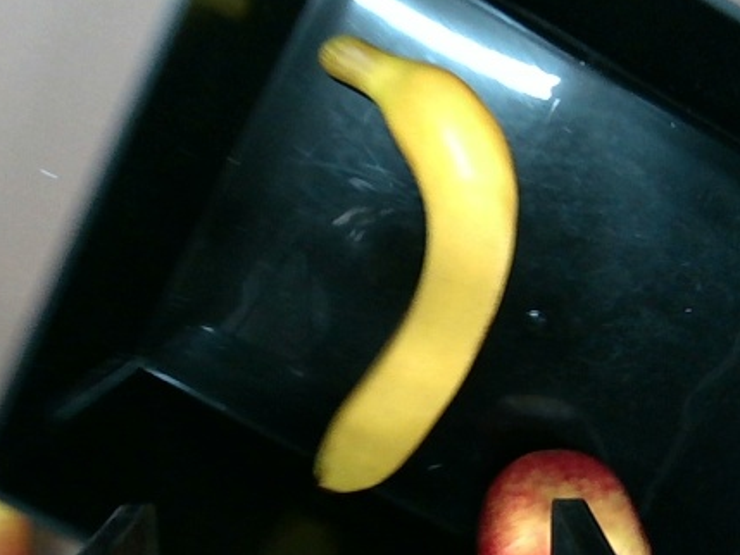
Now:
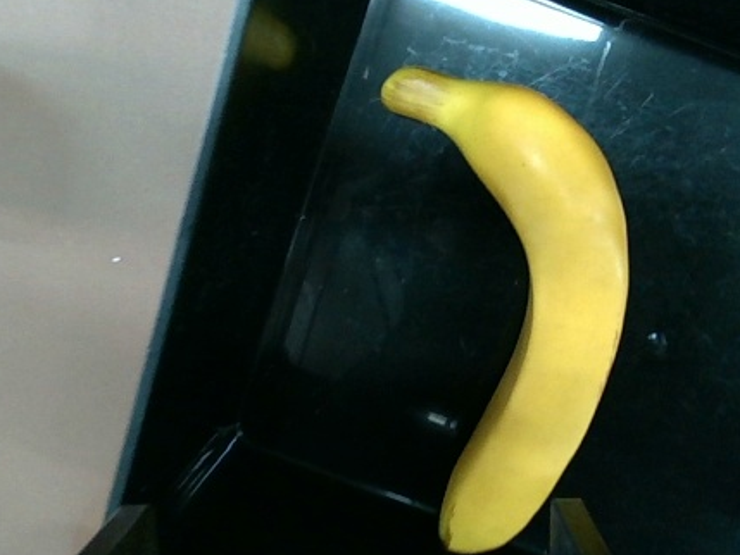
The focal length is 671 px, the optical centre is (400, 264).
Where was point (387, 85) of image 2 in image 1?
[325, 48]
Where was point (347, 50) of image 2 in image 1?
[296, 12]
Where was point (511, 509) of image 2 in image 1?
[385, 448]
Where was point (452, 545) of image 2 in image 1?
[325, 482]
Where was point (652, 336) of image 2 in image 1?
[532, 314]
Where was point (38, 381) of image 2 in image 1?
out of view
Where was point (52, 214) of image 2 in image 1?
out of view
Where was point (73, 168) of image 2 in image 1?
[22, 81]
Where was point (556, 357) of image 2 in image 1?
[440, 308]
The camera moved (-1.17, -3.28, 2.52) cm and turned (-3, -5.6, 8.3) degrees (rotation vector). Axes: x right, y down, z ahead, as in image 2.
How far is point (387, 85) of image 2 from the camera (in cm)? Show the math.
In image 1: (325, 48)
Lens distortion: small
Without the rotation = (325, 48) rotated by (3, 5.6, -8.3) degrees = (357, 19)
Parallax in y = 19 - 85 = -66 px
Pixels from centre = 19 - 264 = -245 px
Depth = (focal length × move down - pixels from centre × move ahead) / parallax = (671 × (-3.28) - (-245) × 2.52) / (-66) = (-2200.88 - (-617.4)) / (-66) = -1583.48 / (-66) = 24.0 cm
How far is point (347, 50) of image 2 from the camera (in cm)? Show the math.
In image 1: (296, 12)
Lens distortion: small
Without the rotation = (296, 12) rotated by (3, 5.6, -8.3) degrees = (323, -12)
Parallax in y = -12 - 50 = -62 px
Pixels from centre = -12 - 264 = -276 px
Depth = (focal length × move down - pixels from centre × move ahead) / parallax = (671 × (-3.28) - (-276) × 2.52) / (-62) = (-2200.88 - (-695.52)) / (-62) = -1505.36 / (-62) = 24.3 cm
